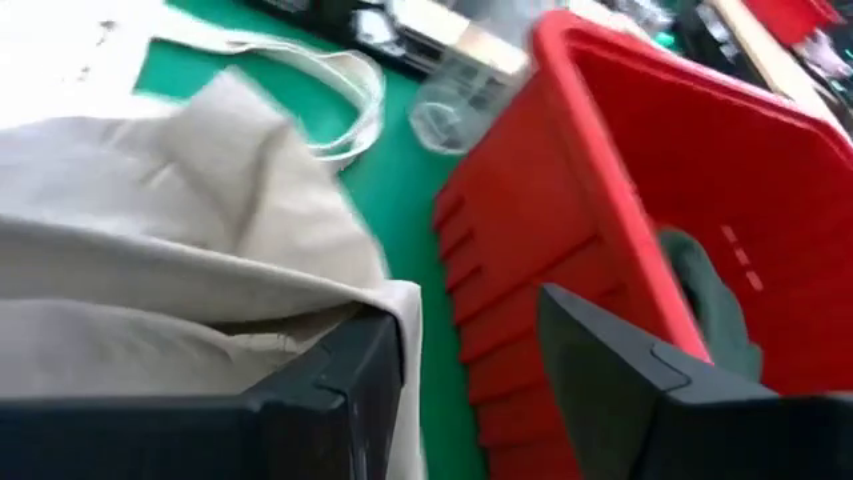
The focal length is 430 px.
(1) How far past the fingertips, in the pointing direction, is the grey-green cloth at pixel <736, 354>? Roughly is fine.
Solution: about 9 in
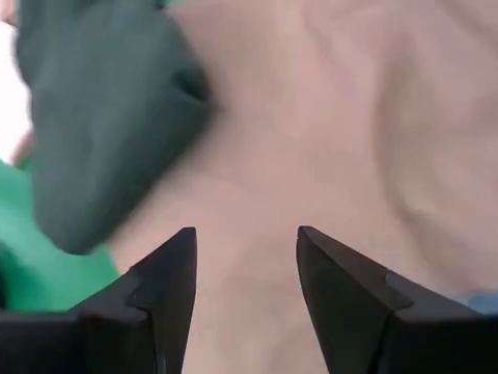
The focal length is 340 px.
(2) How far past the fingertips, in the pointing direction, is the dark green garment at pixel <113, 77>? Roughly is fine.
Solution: about 6 in
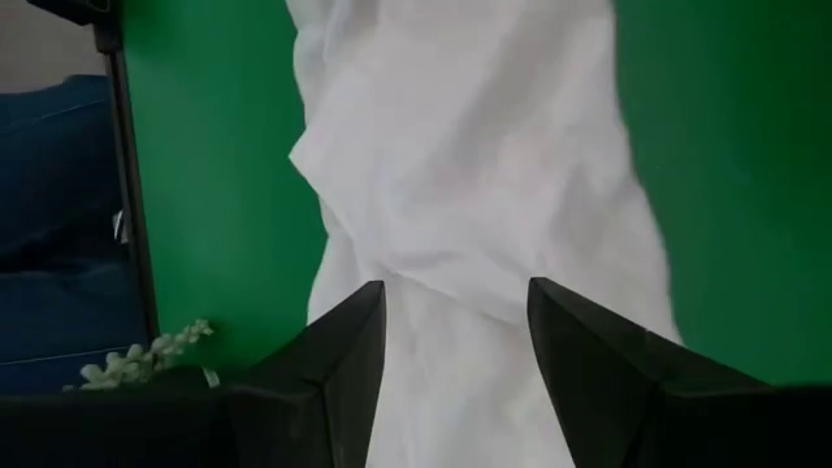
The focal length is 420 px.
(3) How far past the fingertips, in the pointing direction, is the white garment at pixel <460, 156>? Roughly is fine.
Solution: about 5 in
